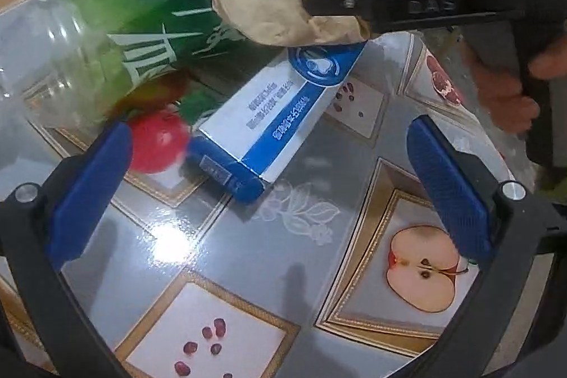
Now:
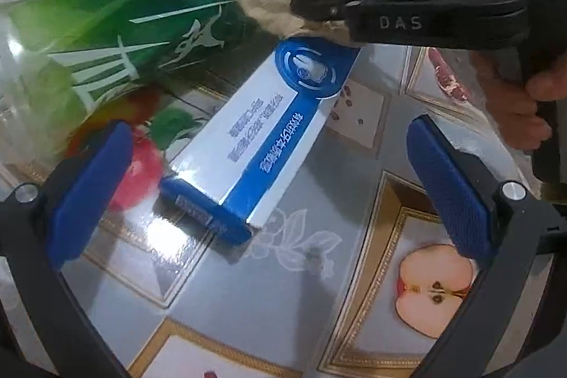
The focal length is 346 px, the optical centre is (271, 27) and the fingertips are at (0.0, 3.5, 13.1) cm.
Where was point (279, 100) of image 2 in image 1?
[290, 85]
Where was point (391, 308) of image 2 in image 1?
[382, 277]
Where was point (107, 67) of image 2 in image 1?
[152, 49]
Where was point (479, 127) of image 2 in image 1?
[472, 128]
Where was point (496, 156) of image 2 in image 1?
[487, 155]
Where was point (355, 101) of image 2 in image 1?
[357, 97]
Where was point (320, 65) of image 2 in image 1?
[326, 60]
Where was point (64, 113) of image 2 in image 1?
[112, 85]
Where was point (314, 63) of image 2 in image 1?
[321, 58]
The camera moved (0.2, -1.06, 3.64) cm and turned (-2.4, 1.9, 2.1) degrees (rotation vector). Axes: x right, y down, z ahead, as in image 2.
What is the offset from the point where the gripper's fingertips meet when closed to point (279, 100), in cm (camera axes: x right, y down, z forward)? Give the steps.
In image 1: (290, 85)
Lens distortion: small
With the camera's turn undone = (290, 85) rotated by (2.4, -1.9, -2.1) degrees = (280, 70)
Shift in y = 70 - 100 = -30 px
Pixels from centre = 70 - 27 = 43 px
Depth = (focal length × move down - pixels from centre × move ahead) / shift = (346 × (-1.06) - 43 × 3.64) / (-30) = (-366.76 - 156.52) / (-30) = -523.28 / (-30) = 17.4 cm
Right of the camera = (x - centre x) × depth / focal length = (279 - 271) × 17.4 / 346 = 0.4 cm
Down from the camera = (y - centre y) × depth / focal length = (100 - 27) × 17.4 / 346 = 3.7 cm
From the fingertips = (right, down, depth) - fingertips = (0.4, 3.7, 17.4) - (0.0, 3.5, 13.1) = (0.4, 0.2, 4.3) cm
Between the fingers? no
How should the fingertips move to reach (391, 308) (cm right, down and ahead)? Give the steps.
In image 1: (382, 277)
Lens distortion: too large to triangulate
Estimated depth ≈ 13.1 cm
Right of the camera ≈ 6.5 cm
Down from the camera ≈ 15.1 cm
From the fingertips = (right, down, depth) - fingertips = (6.5, 15.1, 13.1) - (0.0, 3.5, 13.1) = (6.5, 11.6, 0.0) cm
Between the fingers? no
